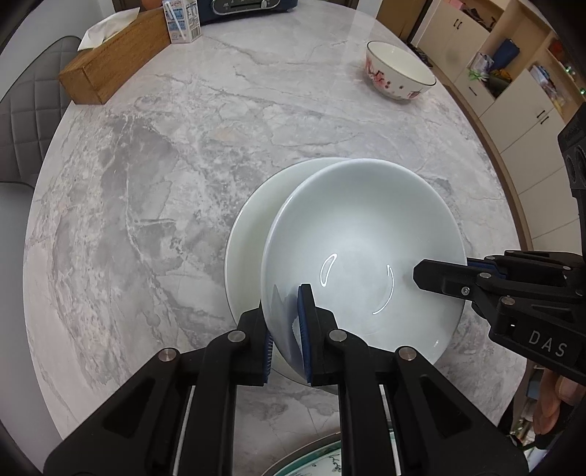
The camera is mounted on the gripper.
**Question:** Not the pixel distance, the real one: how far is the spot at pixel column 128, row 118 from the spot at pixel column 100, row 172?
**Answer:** 95 mm

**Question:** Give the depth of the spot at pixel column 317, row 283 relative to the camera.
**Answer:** 146 mm

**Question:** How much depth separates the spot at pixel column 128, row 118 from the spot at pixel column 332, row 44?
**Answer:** 100 mm

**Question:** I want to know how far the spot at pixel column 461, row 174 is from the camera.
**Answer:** 273 mm

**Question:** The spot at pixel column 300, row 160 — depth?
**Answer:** 241 mm

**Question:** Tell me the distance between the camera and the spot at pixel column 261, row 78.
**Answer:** 281 mm

